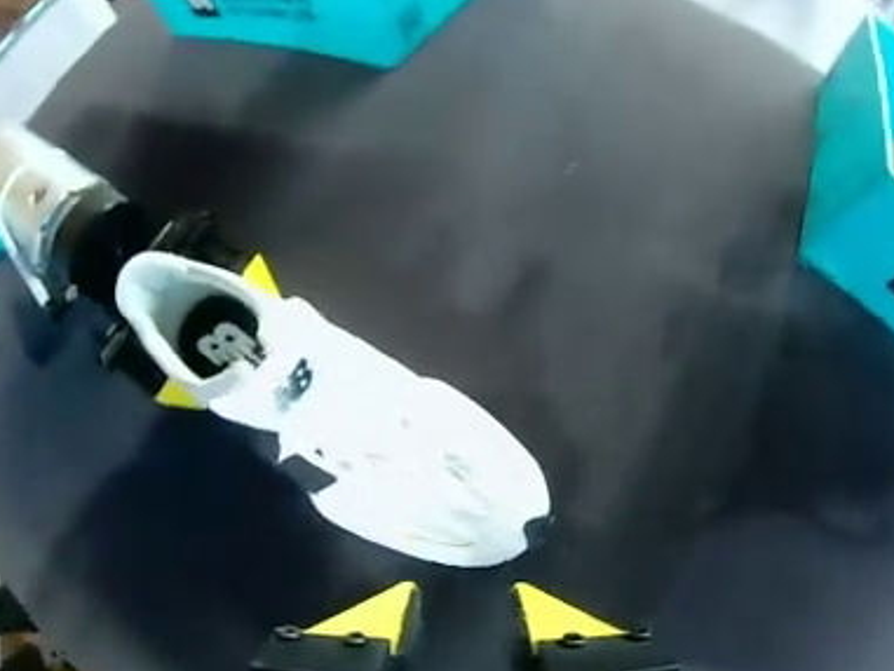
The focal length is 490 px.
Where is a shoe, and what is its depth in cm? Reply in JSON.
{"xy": [393, 451], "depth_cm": 25.4}
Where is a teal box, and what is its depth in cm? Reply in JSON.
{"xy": [282, 3], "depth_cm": 33.4}
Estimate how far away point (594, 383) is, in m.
0.337
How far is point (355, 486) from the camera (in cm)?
25.8
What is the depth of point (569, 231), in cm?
35.6
